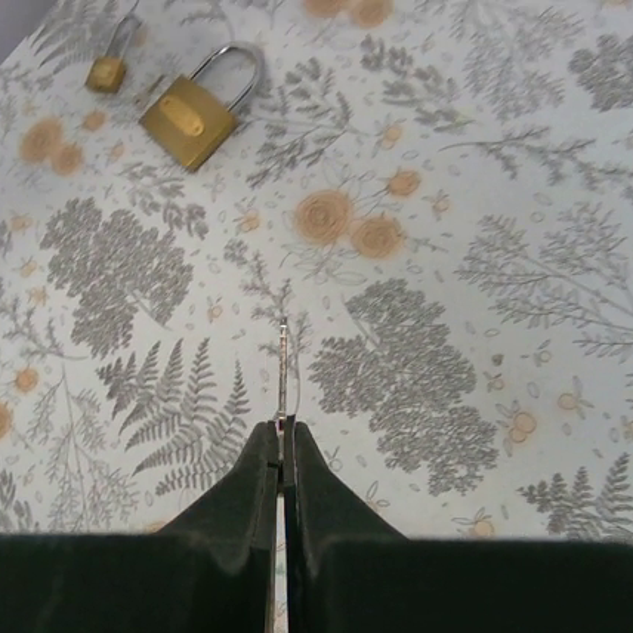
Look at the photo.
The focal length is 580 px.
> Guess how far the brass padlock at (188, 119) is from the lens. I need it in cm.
From where the picture was taken, the brass padlock at (188, 119) is about 42.1 centimeters away.
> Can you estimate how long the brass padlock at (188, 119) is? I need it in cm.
At its longest, the brass padlock at (188, 119) measures roughly 10.3 centimeters.
